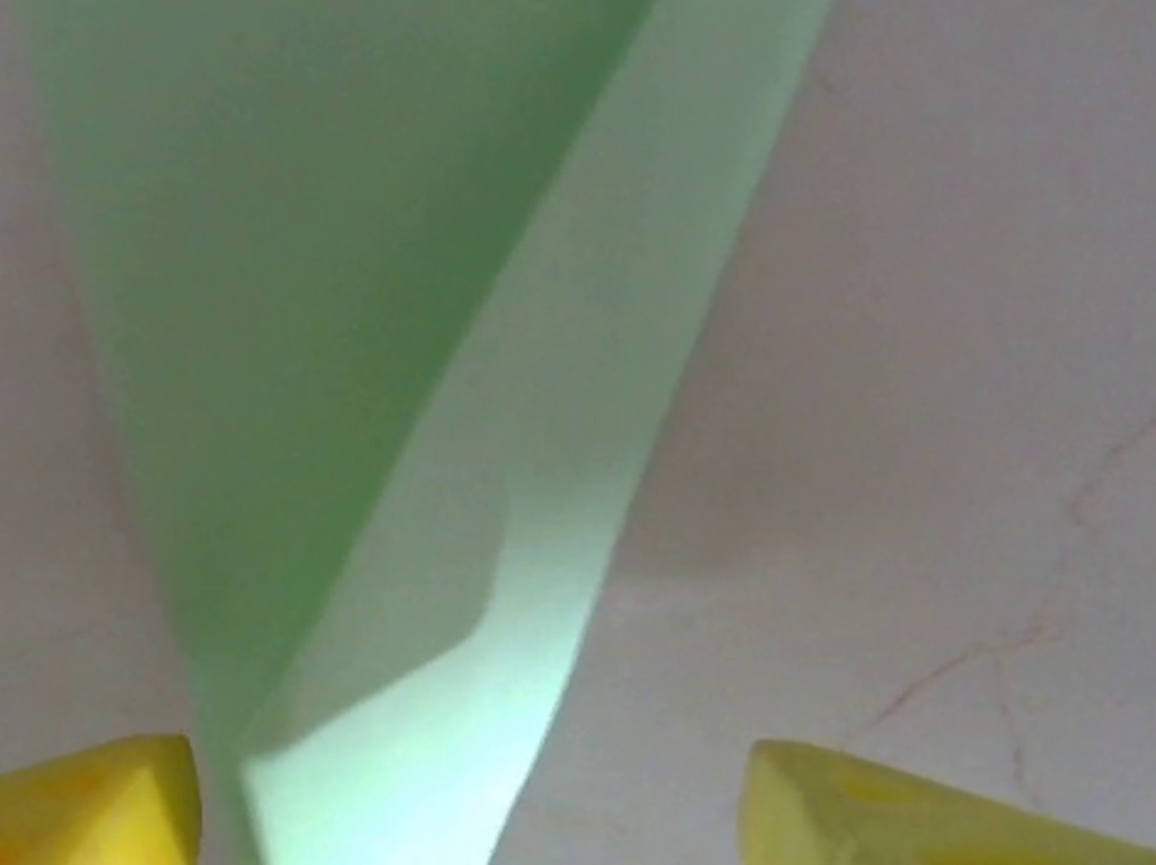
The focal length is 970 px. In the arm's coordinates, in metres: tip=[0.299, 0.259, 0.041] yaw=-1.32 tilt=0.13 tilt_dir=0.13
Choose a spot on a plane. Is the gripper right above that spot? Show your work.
Plane: pixel (395, 343)
Spot straight below the gripper: (470, 648)
Error right in the image ≈ -0.008 m
Error up in the image ≈ 0.038 m
Image right, in the arm's axes = (cos(yaw), sin(yaw)) = (cos(-1.32), sin(-1.32)) = (0.248, -0.969)
Image up, in the arm's axes = (-sin(yaw), cos(yaw)) = (0.969, 0.248)
Move = error right · image right + error up · image up = -0.008 · (0.248, -0.969) + 0.038 · (0.969, 0.248) = (0.035, 0.017) m
Target = tip + move = (0.299, 0.259) + (0.035, 0.017) = (0.334, 0.276) m
Distance to move = √(0.035² + 0.017²) = 0.039 m
Lined up (within 0.02 m)? 0.039 ≥ 0.02, so no
